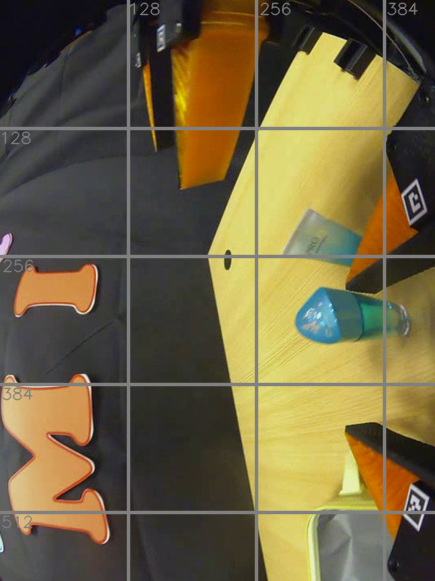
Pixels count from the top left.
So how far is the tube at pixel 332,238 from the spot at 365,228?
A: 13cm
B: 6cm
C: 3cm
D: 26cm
A

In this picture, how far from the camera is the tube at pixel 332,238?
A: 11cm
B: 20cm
B

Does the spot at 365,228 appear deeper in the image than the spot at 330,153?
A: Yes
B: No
B

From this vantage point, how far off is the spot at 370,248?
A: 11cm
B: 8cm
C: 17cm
A

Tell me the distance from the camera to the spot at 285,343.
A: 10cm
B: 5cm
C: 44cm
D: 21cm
C

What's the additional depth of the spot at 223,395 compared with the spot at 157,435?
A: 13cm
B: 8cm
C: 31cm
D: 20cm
A

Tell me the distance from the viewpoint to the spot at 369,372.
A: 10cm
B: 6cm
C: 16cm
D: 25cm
D

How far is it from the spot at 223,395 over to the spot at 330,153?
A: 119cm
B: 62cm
B

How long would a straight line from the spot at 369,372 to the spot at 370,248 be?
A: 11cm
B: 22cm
B

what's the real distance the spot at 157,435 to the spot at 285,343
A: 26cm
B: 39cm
B

